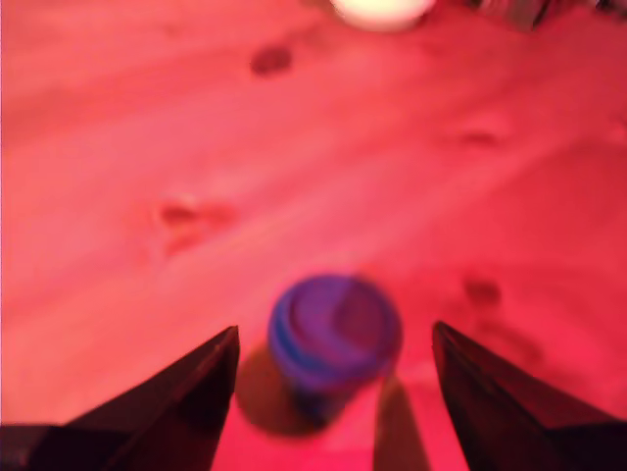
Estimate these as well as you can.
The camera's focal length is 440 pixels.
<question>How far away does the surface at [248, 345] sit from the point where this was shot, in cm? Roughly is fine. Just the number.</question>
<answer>15</answer>
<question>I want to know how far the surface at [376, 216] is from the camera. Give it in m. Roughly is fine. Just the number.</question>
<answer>0.20</answer>
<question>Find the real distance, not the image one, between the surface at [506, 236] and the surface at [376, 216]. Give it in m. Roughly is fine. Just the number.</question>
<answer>0.06</answer>
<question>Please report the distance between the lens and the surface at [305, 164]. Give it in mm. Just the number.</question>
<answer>219</answer>
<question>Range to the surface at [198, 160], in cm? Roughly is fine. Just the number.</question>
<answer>21</answer>
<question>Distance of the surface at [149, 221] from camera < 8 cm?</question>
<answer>no</answer>
